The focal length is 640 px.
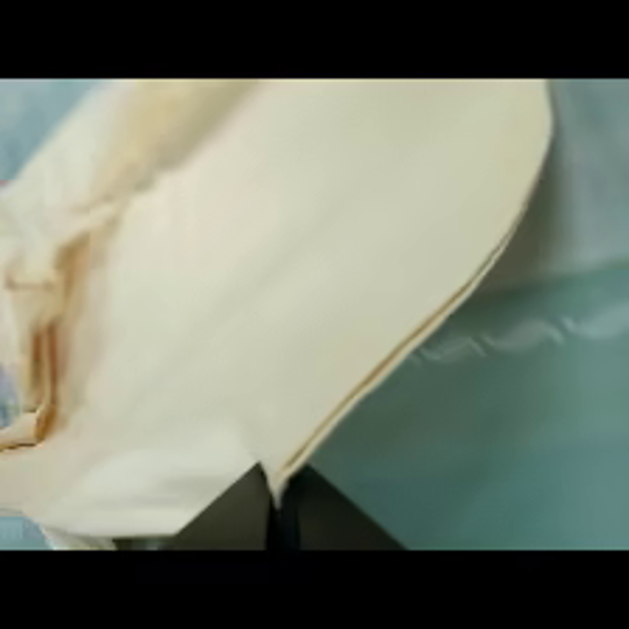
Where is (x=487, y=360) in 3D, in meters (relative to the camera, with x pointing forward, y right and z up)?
(0.246, 0.082, -0.004)

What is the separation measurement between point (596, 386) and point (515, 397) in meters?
0.03

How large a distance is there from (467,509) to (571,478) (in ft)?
0.15

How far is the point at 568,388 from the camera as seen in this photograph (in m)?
0.23

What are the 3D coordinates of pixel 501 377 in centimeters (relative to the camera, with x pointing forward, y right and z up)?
(24.4, 8.7, -1.1)

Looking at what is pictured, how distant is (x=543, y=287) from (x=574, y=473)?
67 mm

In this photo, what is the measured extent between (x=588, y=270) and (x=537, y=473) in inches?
3.02

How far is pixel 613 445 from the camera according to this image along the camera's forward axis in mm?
219

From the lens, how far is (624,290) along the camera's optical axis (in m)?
0.21

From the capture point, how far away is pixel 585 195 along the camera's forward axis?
212mm

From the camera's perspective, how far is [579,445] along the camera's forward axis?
228 millimetres

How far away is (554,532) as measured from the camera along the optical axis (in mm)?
240

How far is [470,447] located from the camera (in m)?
0.26

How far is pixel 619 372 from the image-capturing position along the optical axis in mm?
215

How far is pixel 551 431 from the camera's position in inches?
9.23

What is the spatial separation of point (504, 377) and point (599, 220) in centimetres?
6.5

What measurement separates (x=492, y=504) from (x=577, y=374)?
2.52 inches

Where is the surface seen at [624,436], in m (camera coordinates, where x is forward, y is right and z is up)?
(0.216, 0.118, -0.029)
